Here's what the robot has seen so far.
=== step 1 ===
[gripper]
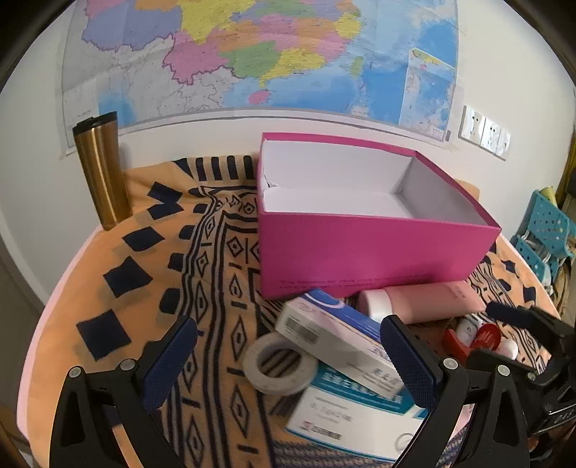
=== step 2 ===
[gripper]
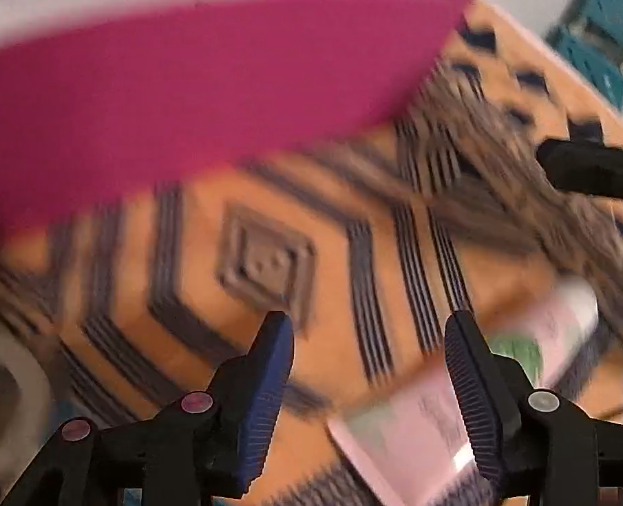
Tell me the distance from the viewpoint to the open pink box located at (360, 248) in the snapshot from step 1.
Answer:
Around 17 centimeters.
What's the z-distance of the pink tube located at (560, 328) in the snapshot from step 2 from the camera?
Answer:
Somewhere near 17 centimeters.
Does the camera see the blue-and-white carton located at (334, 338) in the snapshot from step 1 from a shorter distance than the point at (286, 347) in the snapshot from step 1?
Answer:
yep
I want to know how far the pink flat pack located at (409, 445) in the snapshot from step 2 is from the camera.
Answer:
Its depth is about 15 centimeters.
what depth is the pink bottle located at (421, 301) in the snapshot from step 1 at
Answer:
Roughly 18 centimeters.
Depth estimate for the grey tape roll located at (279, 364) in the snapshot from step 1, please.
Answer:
It's 16 centimeters away.
